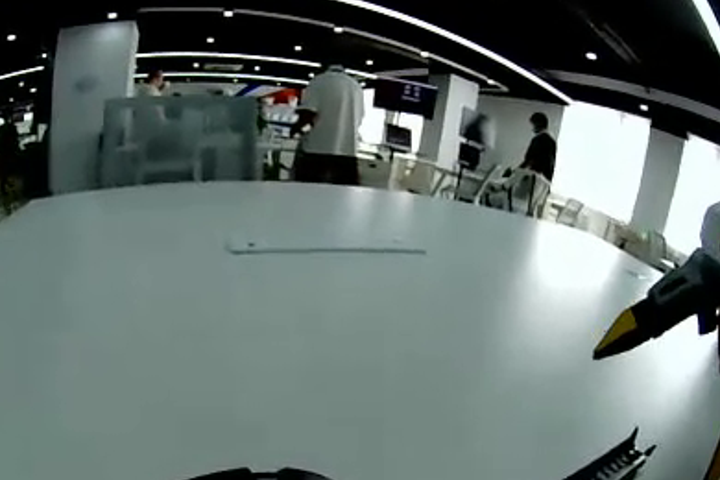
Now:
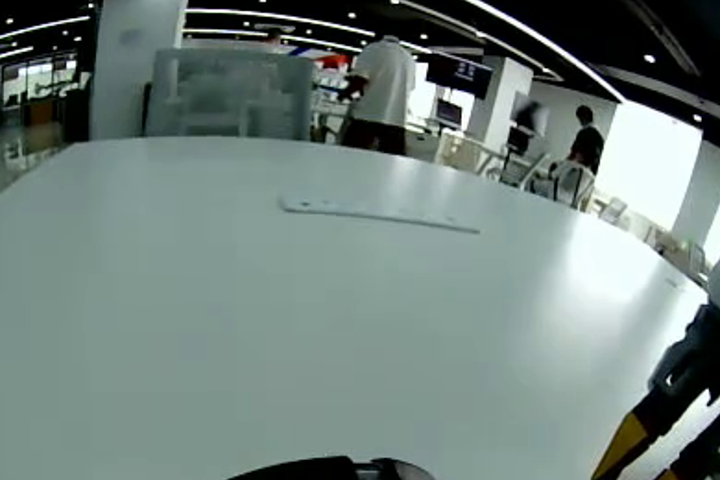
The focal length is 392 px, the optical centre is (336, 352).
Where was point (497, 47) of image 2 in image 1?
[442, 65]
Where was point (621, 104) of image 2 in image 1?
[568, 105]
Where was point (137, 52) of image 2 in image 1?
[91, 101]
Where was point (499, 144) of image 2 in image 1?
[451, 162]
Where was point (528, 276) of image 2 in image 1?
[487, 287]
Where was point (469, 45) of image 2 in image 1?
[414, 66]
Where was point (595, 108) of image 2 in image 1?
[547, 113]
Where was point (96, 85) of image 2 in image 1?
[53, 137]
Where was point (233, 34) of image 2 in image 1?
[184, 76]
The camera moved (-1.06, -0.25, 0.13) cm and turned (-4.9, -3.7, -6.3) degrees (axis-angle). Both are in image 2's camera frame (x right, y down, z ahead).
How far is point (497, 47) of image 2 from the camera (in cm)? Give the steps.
Match in image 1: (442, 65)
Lens distortion: too large to triangulate
Depth ~ 399.5 cm
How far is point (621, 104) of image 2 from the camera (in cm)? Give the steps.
Match in image 1: (568, 105)
Lens distortion: too large to triangulate
Depth ~ 356.6 cm
